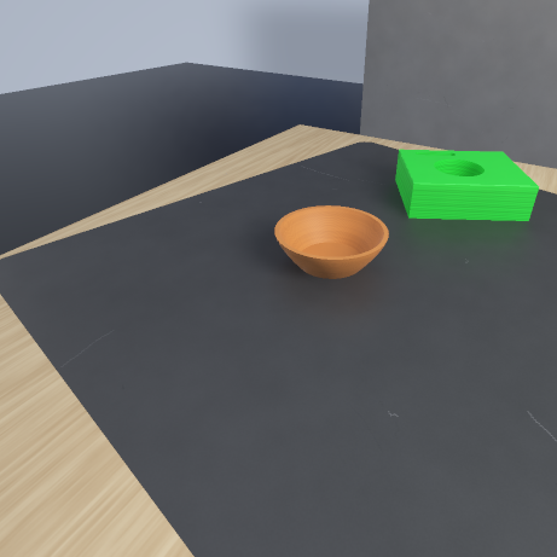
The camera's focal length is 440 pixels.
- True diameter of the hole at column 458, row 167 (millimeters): 41
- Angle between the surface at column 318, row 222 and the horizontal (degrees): 58
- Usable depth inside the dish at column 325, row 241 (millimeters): 21
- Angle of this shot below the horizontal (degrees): 34
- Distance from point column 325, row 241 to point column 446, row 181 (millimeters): 109
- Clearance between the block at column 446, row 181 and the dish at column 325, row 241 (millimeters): 56
